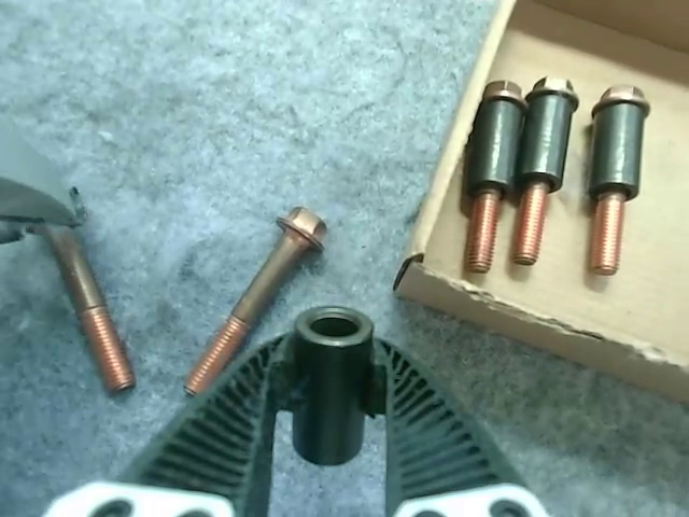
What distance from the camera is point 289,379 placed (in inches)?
4.54

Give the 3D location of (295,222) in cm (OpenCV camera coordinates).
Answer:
(-2.2, -1.3, 17.4)

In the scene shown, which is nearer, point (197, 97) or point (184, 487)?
point (184, 487)

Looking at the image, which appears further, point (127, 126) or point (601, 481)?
point (127, 126)

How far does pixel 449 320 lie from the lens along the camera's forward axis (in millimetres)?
179

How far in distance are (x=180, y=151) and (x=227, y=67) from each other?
0.139 feet

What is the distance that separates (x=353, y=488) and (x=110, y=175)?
0.15 meters

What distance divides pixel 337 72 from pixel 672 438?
0.622ft

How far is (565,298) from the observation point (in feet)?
0.60

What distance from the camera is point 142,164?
191 mm

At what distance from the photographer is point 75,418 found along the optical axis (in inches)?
6.49

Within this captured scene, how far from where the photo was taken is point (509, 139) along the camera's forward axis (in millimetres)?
181

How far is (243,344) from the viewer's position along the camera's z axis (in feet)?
0.57

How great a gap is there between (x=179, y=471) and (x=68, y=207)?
0.319ft

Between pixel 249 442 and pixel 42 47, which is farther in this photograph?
pixel 42 47

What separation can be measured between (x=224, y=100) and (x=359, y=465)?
5.91 inches

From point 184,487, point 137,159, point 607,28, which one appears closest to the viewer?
point 184,487

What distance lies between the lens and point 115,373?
164 millimetres

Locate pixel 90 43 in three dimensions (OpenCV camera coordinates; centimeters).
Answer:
(-11.2, -9.1, 20.5)

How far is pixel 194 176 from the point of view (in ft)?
0.63

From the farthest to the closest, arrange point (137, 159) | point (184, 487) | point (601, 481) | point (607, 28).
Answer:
point (607, 28) → point (137, 159) → point (601, 481) → point (184, 487)

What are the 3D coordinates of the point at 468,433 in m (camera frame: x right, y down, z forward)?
(0.021, 0.032, 0.090)

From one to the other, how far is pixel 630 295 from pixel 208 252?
16.0 cm
